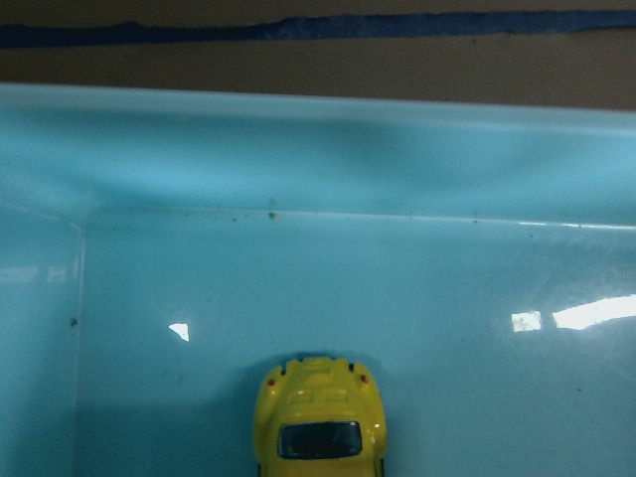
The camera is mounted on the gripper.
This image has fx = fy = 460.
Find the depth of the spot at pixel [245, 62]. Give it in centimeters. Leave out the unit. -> 19.0
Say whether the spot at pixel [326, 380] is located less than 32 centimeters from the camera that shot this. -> Yes
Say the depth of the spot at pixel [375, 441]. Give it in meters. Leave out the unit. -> 0.159
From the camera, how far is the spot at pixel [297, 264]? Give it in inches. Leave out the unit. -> 7.4
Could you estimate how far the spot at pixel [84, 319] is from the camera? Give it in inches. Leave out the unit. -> 7.3
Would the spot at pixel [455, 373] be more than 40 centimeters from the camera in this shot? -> No
